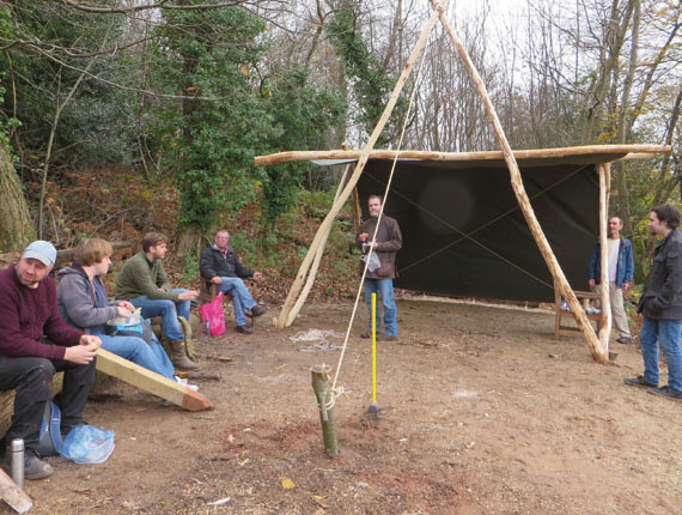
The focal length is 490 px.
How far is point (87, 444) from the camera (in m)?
2.898
